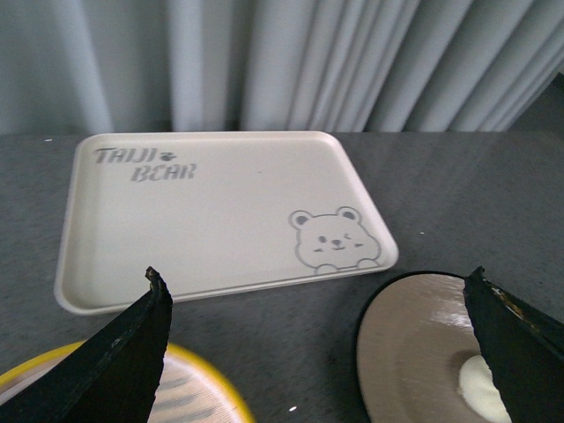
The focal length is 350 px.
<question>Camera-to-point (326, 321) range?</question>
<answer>37.0 cm</answer>
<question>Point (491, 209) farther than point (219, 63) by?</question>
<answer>7.5 cm</answer>
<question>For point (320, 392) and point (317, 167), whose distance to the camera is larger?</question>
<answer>Point (317, 167)</answer>
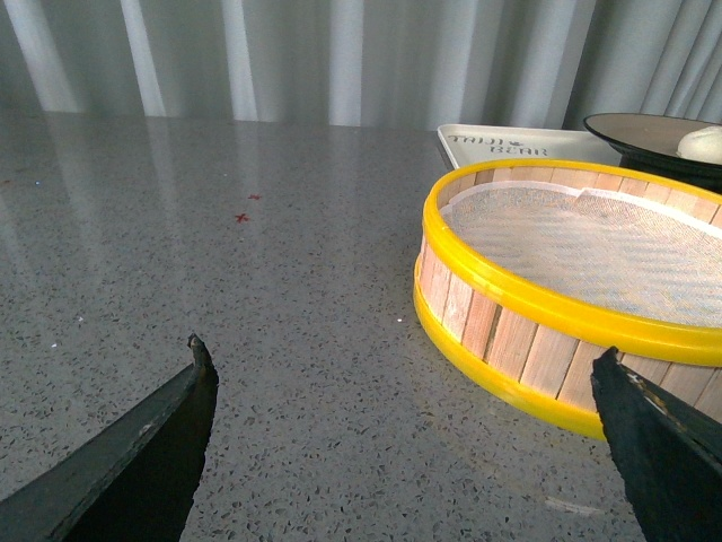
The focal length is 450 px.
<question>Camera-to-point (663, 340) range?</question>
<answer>17.9 cm</answer>
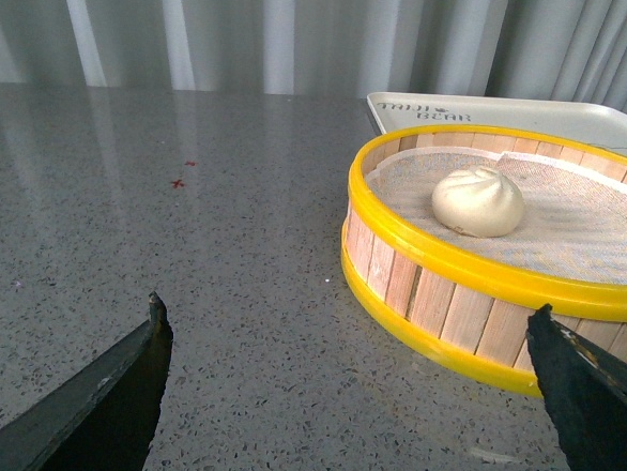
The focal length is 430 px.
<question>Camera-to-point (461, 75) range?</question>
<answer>68.5 cm</answer>
